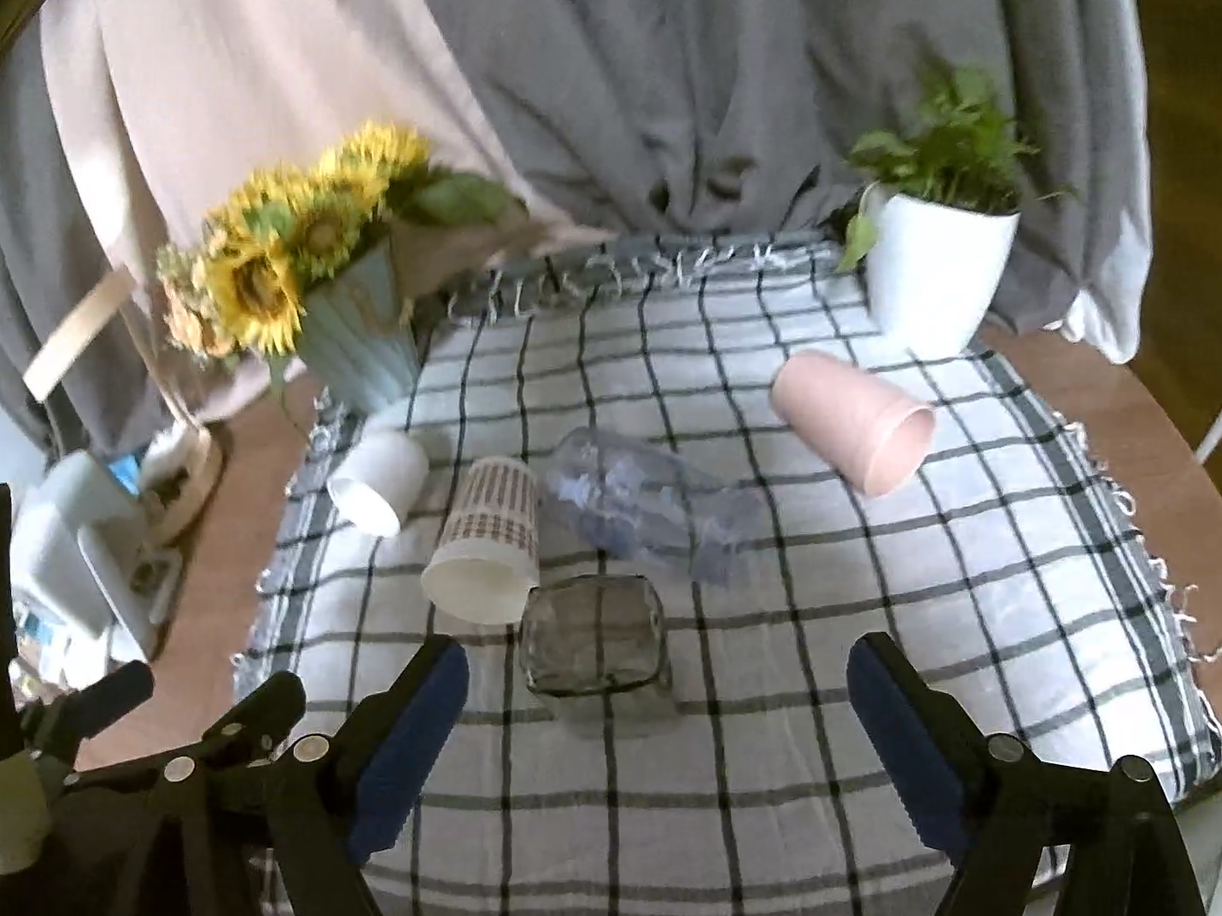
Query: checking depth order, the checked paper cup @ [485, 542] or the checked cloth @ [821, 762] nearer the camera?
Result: checked cloth
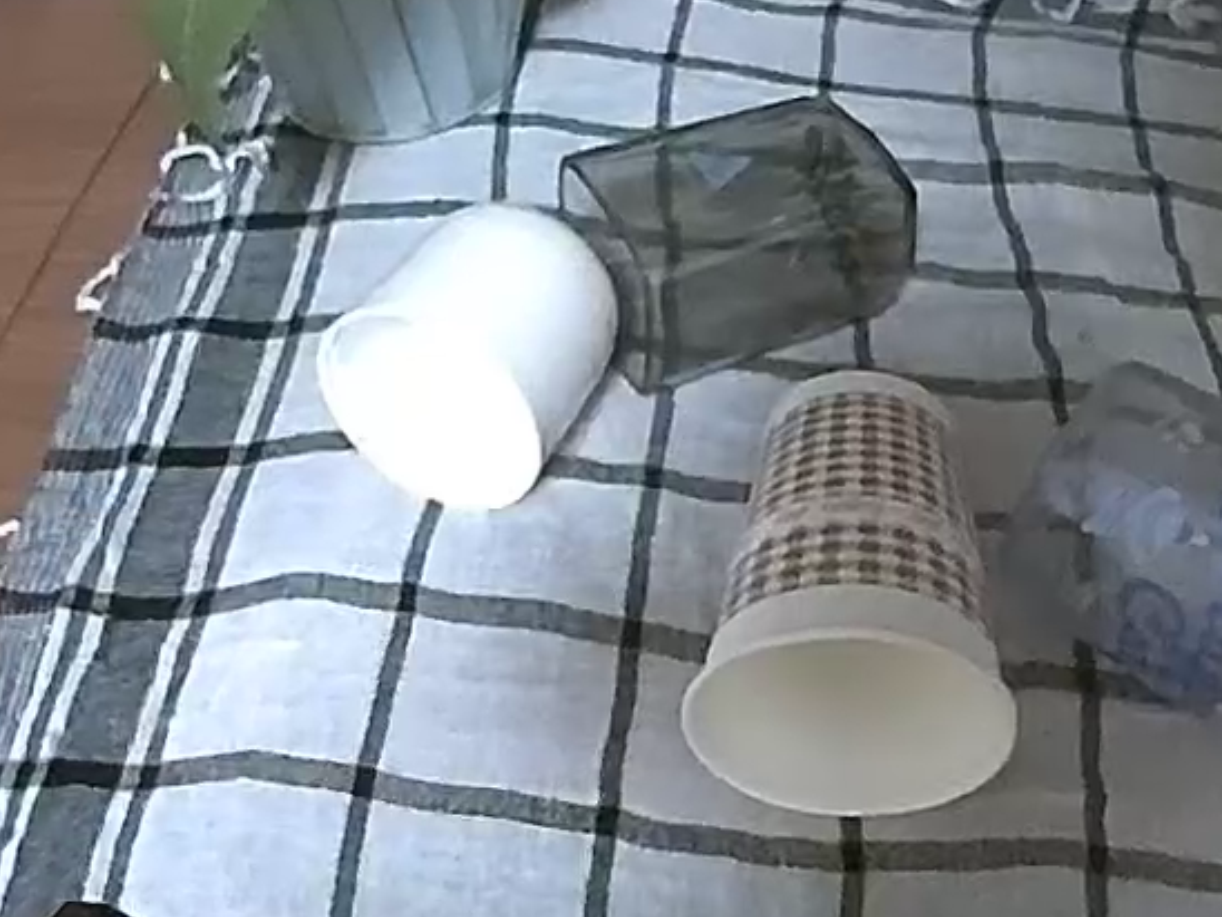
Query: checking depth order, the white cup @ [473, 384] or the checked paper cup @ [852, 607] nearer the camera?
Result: checked paper cup
